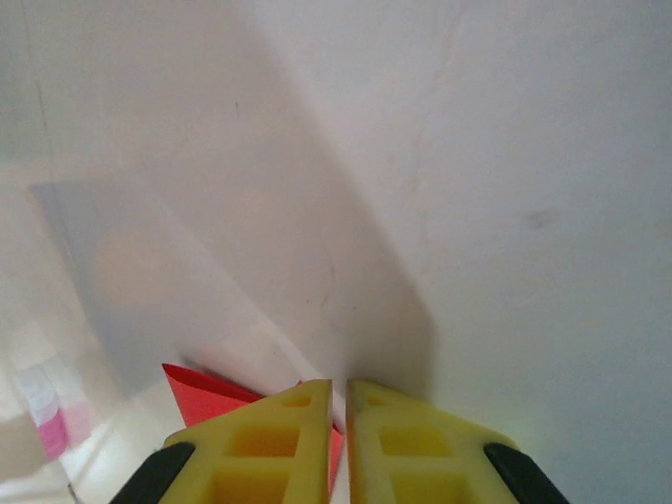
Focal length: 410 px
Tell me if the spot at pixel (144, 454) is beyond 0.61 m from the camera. Nope
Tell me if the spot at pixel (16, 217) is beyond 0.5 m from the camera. Nope
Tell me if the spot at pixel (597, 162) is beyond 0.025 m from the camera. Yep
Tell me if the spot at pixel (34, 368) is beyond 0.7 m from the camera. Nope
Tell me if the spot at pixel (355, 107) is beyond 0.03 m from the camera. Yep
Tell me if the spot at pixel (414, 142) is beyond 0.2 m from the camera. Nope
